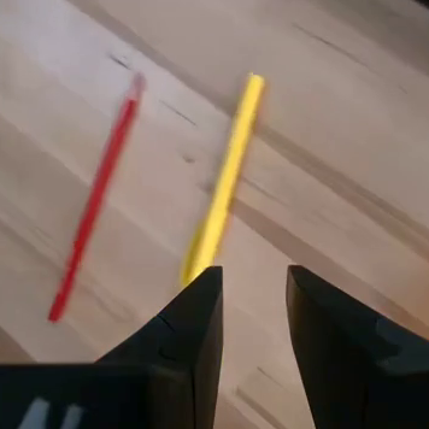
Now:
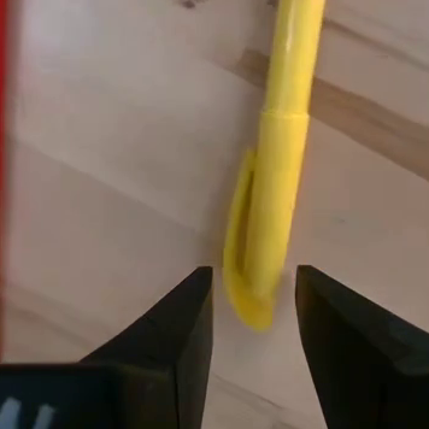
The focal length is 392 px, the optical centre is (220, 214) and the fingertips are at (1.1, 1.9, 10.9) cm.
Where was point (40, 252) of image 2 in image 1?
[101, 256]
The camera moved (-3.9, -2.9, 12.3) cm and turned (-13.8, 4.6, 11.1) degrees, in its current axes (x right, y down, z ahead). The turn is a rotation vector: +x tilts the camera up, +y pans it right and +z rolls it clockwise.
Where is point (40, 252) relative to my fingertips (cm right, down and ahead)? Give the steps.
Match in image 1: (101, 256)
Lens distortion: small
With the camera's turn undone = (101, 256) rotated by (13.8, -4.6, -11.1) degrees = (68, 187)
Shift in y = 187 − 252 = -65 px
Pixels from centre = 187 − 214 = -27 px
Depth = (focal length × move down − pixels from centre × move ahead) ÷ shift = (392 × (-2.9) − (-27) × 12.3) ÷ (-65) = (-1136.8 − (-332.1)) ÷ (-65) = -804.7 ÷ (-65) = 12.4 cm
Right of the camera = (x − centre x) × depth ÷ focal length = (40 − 220) × 12.4 ÷ 392 = -5.7 cm
Down from the camera = (y − centre y) × depth ÷ focal length = (252 − 214) × 12.4 ÷ 392 = 1.2 cm
From the fingertips = (right, down, depth) − fingertips = (-5.7, 1.2, 12.4) − (1.1, 1.9, 10.9) = (-6.8, -0.7, 1.5) cm
Between the fingers? no
